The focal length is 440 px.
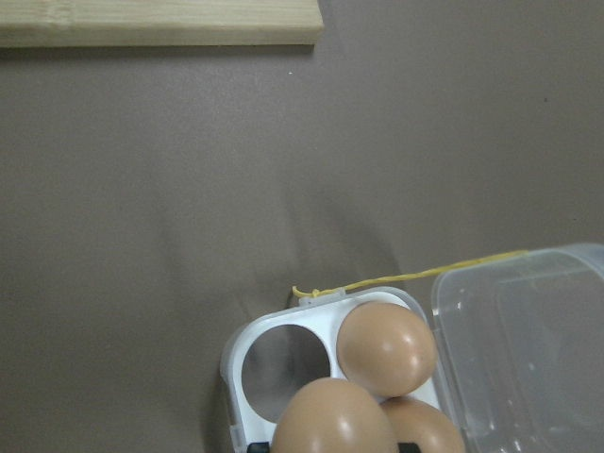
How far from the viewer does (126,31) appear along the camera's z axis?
8.91 inches

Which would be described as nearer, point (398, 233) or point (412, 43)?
point (398, 233)

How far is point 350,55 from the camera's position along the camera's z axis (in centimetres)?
28.7

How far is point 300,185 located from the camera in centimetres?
25.3

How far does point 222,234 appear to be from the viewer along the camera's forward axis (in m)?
0.231

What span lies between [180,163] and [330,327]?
115 millimetres

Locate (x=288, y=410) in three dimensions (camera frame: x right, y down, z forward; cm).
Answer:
(-0.5, 6.1, 14.8)

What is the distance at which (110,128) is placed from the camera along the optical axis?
224 millimetres

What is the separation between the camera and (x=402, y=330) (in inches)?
7.47

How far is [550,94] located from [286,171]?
0.779 ft

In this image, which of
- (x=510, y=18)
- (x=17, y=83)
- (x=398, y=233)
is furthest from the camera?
(x=510, y=18)

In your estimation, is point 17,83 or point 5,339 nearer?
point 5,339

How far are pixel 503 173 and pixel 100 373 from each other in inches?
10.96

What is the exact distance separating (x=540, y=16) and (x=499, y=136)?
0.438ft

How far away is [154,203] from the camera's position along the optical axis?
0.223m

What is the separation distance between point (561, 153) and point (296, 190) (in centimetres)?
22.0

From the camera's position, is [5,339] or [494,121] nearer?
[5,339]

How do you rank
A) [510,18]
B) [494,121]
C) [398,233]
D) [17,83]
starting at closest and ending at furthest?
1. [17,83]
2. [398,233]
3. [494,121]
4. [510,18]

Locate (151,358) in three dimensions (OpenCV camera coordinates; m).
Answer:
(-0.071, 0.061, 0.206)

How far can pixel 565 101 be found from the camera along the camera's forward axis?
35.1cm

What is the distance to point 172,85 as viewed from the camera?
9.46 inches

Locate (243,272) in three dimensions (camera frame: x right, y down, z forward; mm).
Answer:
(-31, 23, 230)

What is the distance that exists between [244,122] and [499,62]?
21.2 cm
